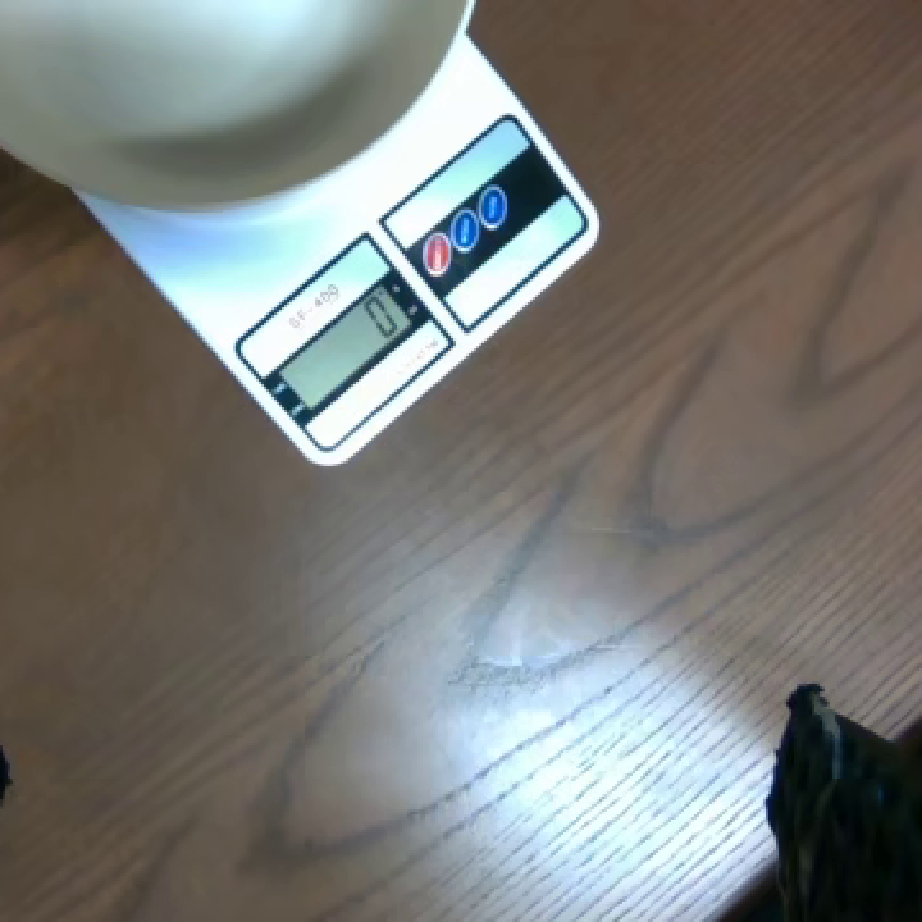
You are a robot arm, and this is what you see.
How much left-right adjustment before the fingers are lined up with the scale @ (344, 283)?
Left by 0.8 in.
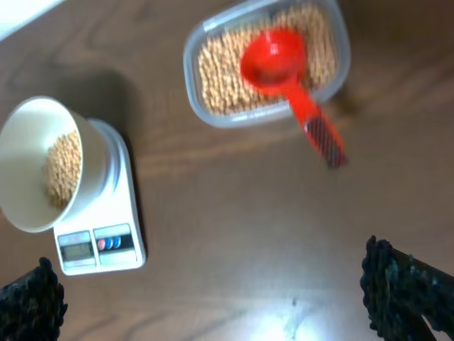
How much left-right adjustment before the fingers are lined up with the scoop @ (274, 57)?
Right by 2.9 in.
